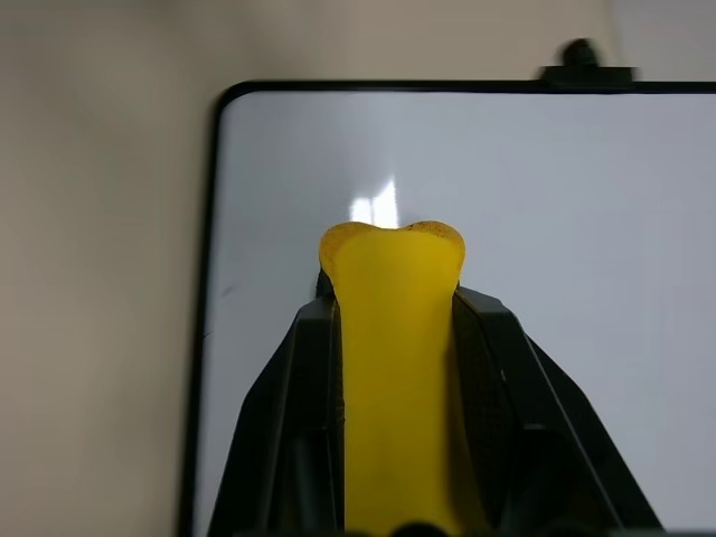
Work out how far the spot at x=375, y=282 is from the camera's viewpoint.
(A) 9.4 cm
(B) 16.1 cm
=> (A) 9.4 cm
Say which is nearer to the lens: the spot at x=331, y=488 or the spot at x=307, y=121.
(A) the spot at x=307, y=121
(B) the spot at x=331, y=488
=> (B) the spot at x=331, y=488
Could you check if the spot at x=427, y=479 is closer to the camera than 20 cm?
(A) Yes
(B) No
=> (A) Yes
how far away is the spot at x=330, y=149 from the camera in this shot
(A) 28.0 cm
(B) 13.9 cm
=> (B) 13.9 cm
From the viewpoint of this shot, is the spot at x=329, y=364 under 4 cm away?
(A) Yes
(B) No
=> (B) No
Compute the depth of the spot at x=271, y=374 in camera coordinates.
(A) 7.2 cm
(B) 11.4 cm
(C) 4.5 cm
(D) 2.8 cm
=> (A) 7.2 cm
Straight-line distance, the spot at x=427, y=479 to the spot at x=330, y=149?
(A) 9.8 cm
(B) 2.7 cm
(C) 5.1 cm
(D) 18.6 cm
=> (A) 9.8 cm
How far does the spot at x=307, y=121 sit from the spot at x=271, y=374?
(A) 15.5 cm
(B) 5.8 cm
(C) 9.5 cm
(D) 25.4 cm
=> (C) 9.5 cm
